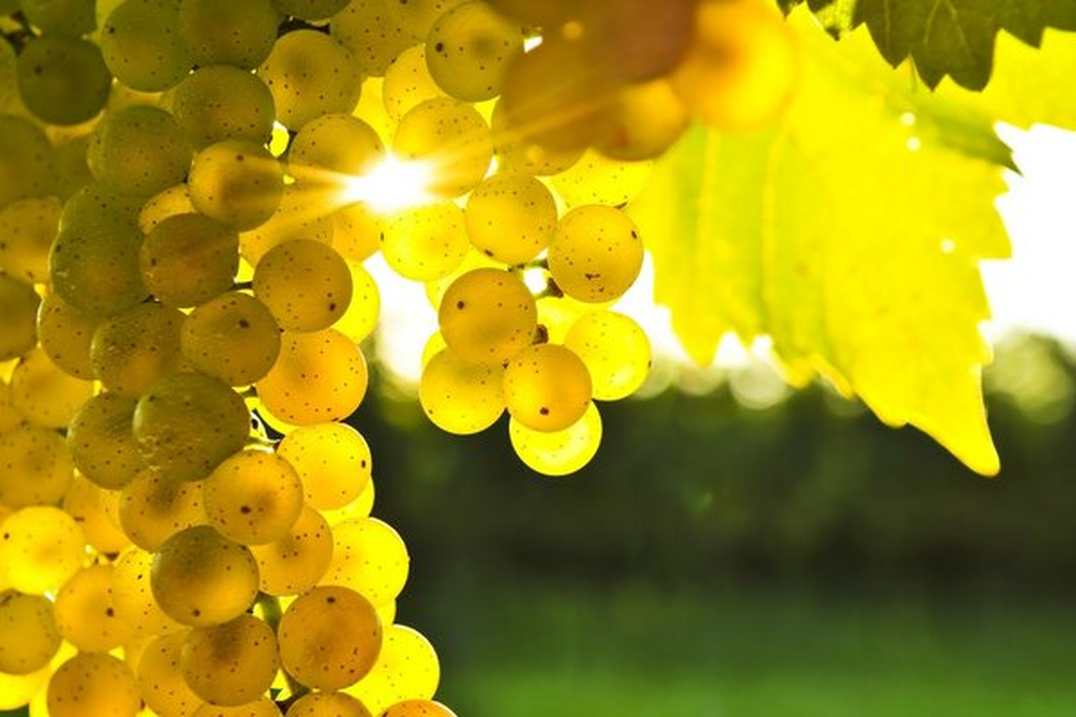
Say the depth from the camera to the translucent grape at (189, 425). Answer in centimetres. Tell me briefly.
Its depth is about 31.9 centimetres.
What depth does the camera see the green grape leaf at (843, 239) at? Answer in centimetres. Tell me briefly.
Somewhere near 37.5 centimetres.
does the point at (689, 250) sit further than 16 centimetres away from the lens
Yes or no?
yes
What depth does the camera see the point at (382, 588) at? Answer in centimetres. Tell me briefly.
Roughly 34.4 centimetres from the viewpoint.
